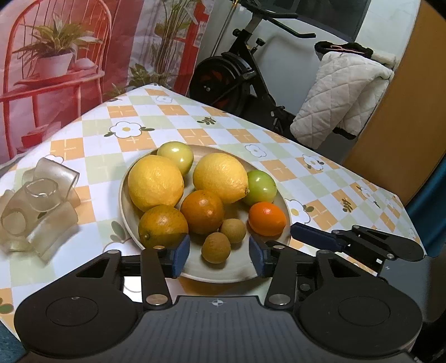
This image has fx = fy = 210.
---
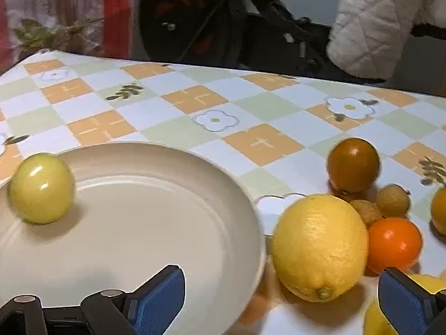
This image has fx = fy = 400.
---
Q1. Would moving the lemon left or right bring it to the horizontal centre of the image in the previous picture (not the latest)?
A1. right

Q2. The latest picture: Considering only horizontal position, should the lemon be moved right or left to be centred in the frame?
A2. left

